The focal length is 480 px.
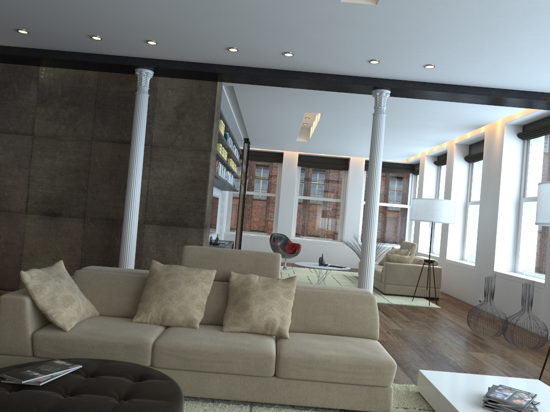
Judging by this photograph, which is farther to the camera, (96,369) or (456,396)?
(456,396)

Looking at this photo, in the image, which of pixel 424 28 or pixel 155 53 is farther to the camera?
pixel 155 53

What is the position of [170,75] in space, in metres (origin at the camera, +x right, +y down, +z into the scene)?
(-1.32, -1.65, 6.02)

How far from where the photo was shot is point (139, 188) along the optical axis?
19.2 ft

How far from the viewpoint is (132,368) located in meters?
2.54

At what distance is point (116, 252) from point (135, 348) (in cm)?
329

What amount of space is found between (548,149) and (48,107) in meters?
6.93

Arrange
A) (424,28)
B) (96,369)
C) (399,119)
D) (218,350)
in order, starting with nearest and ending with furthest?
(96,369) → (218,350) → (424,28) → (399,119)

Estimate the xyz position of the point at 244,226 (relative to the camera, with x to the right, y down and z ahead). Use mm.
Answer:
(-842, 574, 13211)

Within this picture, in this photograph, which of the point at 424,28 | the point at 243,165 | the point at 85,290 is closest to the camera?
the point at 85,290

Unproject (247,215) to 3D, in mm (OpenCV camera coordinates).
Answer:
(-768, 276, 13217)

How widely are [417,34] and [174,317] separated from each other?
3.23 m

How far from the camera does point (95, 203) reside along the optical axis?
6.10 metres

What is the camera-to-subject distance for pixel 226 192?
41.0 ft

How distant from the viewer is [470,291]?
325 inches

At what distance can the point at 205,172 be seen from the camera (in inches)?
241

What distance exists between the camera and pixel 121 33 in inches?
195

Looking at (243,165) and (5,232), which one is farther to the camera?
(243,165)

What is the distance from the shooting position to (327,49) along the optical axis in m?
4.91

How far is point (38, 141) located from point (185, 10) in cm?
304

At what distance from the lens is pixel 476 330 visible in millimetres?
6065

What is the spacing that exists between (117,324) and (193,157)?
3.15 metres

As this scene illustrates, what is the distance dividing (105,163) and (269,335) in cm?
374
